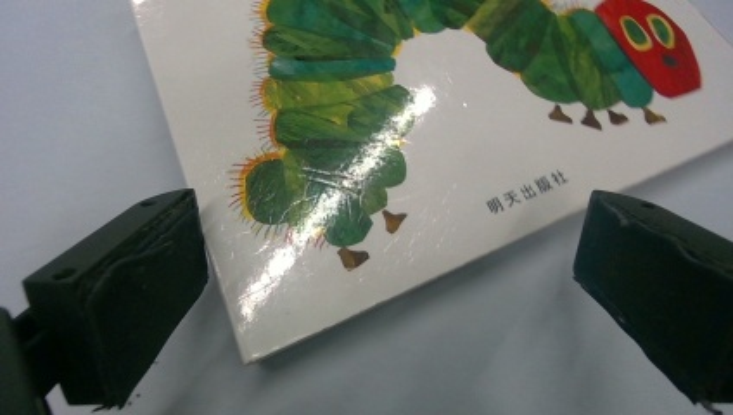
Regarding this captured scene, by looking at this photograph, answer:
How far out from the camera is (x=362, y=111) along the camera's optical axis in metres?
0.10

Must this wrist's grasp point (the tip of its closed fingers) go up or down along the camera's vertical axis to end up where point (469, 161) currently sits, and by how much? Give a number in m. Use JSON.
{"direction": "up", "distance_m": 0.018}

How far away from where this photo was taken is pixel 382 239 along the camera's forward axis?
0.09m

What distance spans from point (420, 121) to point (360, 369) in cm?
6.6

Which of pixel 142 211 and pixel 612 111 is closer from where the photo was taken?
pixel 142 211

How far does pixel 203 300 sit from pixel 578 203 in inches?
3.99

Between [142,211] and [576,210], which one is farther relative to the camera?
[576,210]

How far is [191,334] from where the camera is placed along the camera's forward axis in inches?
3.87

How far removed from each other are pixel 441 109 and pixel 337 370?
0.240 feet

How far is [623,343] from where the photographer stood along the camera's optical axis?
101 millimetres

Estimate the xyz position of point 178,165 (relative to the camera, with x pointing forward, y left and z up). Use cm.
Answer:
(11.5, 5.7, 1.3)

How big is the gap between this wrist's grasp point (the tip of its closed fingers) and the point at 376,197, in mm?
26

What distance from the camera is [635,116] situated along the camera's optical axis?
0.10 metres

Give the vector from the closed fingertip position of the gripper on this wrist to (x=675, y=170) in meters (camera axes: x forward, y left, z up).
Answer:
(0.007, -0.090, 0.018)

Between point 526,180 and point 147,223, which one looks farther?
point 526,180

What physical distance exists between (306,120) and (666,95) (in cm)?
10.1

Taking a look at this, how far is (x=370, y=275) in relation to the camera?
8.4cm

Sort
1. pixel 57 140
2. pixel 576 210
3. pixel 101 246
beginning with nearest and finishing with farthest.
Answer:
pixel 101 246 → pixel 576 210 → pixel 57 140

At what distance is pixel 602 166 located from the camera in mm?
97

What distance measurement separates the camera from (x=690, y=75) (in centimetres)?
10.9

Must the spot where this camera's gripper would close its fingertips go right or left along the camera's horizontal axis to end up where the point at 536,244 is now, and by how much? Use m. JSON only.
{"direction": "right", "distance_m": 0.040}

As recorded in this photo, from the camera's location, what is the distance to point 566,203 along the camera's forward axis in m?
0.09

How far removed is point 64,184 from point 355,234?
9.2 centimetres

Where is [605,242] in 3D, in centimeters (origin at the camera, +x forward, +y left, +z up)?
(7.4, -4.8, -0.7)

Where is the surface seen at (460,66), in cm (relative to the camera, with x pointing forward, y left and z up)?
(10.3, -2.6, 3.9)

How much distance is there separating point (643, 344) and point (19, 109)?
0.18 meters

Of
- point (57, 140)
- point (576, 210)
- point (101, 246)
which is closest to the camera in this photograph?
point (101, 246)
